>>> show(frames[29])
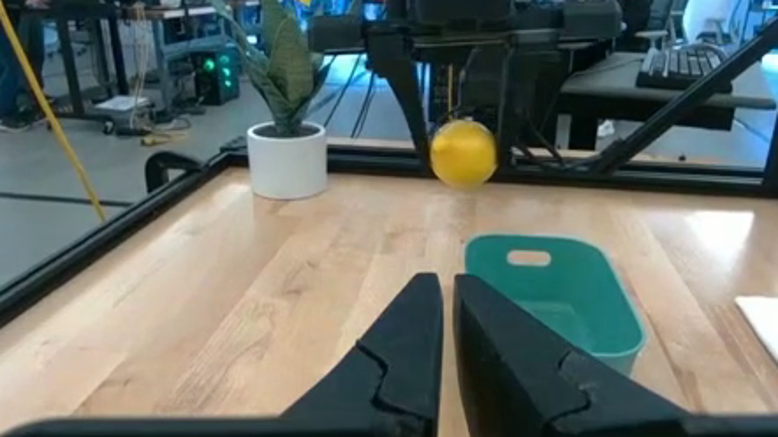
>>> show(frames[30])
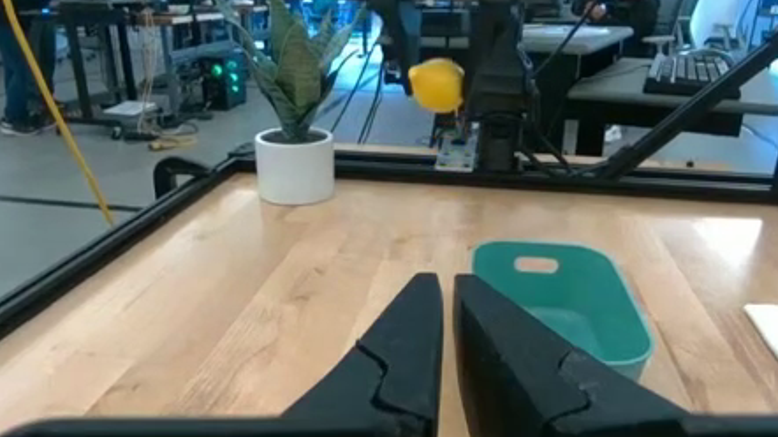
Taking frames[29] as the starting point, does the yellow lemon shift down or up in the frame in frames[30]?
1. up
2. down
1. up
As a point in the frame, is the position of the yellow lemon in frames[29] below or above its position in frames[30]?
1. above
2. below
2. below
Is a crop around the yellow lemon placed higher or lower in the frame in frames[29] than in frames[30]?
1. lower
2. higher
1. lower
